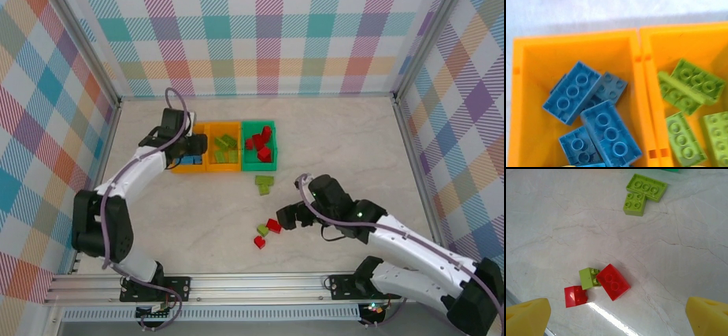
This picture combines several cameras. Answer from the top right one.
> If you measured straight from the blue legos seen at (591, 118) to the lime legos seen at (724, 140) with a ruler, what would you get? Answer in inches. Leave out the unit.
6.0
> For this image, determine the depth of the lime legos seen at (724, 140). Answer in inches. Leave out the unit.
8.6
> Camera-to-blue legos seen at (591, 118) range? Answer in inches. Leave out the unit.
7.4
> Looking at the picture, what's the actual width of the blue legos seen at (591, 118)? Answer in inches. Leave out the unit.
1.4
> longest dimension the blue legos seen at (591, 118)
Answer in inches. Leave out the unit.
2.5
